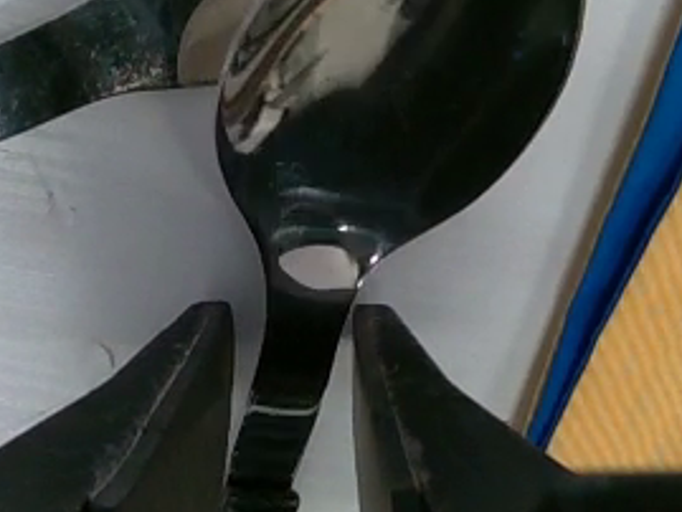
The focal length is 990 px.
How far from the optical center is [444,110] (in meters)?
0.111

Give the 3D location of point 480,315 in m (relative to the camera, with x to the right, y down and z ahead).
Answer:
(0.021, 0.009, 0.153)

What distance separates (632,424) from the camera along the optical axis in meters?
0.164

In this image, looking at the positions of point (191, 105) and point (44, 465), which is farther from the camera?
point (191, 105)

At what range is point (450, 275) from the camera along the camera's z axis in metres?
0.149

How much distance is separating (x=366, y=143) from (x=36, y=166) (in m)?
0.048

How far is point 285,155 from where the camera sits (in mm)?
114

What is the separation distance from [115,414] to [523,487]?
4.1 cm

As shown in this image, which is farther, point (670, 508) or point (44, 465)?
point (44, 465)

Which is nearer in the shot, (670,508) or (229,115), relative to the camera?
(670,508)

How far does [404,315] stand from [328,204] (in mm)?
39

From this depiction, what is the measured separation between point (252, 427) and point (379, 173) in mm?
47

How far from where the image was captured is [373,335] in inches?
4.97

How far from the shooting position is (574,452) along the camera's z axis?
0.543ft

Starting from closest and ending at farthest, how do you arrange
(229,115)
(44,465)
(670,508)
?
(670,508) → (44,465) → (229,115)

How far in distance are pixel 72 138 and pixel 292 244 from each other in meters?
0.035

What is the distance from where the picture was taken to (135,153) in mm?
134

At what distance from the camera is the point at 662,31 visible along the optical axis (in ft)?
0.439

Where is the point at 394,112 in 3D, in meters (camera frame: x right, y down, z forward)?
(0.006, -0.016, 0.111)

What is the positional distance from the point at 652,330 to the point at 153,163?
0.081m

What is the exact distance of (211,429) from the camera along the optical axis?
13.4cm

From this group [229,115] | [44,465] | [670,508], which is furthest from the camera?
[229,115]

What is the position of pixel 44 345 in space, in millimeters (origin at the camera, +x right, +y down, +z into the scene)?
(-44, 13, 147)
